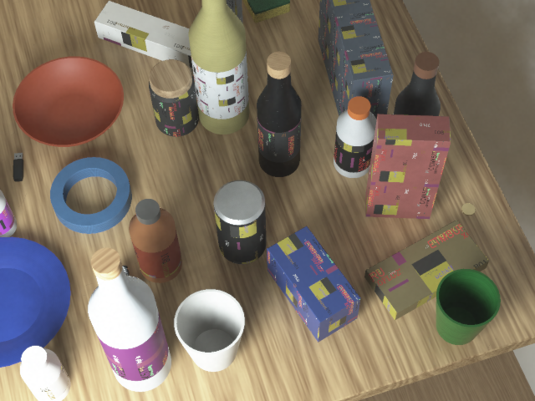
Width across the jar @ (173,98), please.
approx. 0.06 metres

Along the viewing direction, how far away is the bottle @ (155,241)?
approx. 1.22 metres

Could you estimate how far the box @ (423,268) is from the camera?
approx. 1.29 metres

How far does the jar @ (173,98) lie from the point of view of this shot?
approx. 1.35 metres

